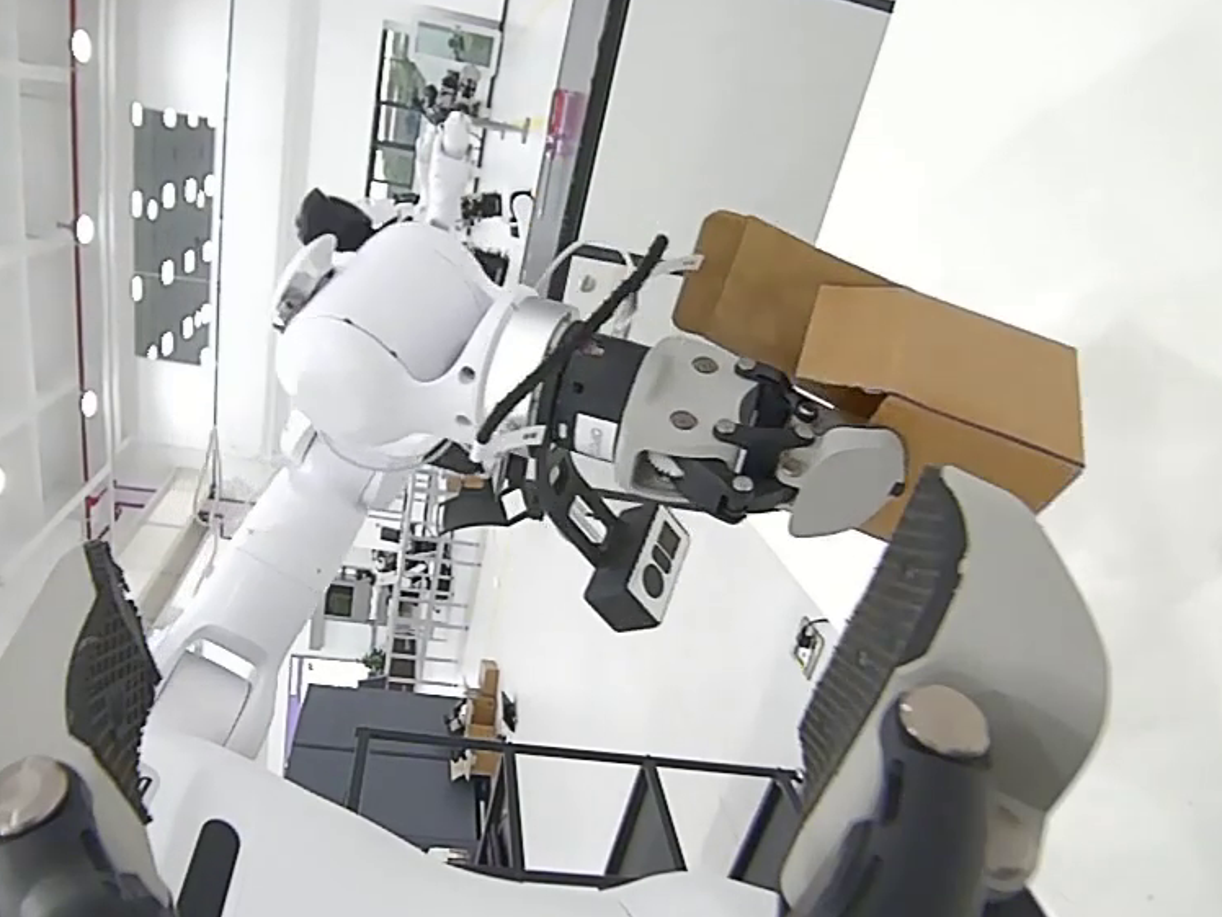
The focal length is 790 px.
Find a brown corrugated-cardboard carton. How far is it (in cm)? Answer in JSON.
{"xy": [976, 393], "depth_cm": 31.5}
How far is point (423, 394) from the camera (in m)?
0.358
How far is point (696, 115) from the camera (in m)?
0.981
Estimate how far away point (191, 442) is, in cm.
695.0
